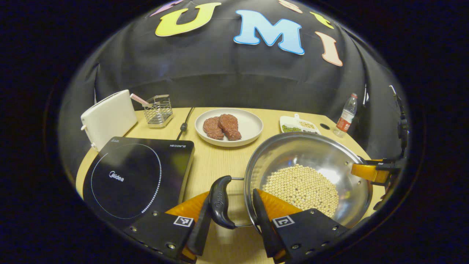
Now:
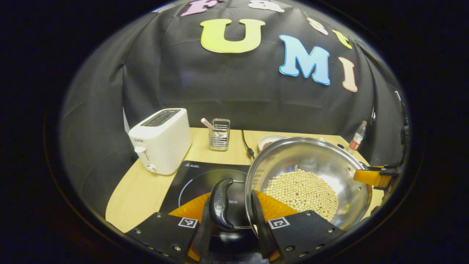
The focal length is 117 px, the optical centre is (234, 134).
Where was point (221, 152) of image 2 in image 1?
[159, 129]
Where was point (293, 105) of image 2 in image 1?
[256, 76]
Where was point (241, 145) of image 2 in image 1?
[182, 121]
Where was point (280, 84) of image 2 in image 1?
[237, 54]
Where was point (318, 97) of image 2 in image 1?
[290, 67]
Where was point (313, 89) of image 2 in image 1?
[281, 59]
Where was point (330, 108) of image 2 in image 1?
[309, 81]
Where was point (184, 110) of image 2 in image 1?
[126, 90]
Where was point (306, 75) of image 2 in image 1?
[270, 44]
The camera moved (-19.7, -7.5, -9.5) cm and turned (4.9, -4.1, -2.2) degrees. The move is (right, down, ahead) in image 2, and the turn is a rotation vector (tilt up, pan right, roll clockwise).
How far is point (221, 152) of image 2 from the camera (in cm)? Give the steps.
In image 1: (159, 129)
Lens distortion: too large to triangulate
Depth ≈ 47.3 cm
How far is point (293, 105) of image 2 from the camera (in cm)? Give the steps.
In image 1: (256, 76)
Lens distortion: too large to triangulate
Depth ≈ 60.7 cm
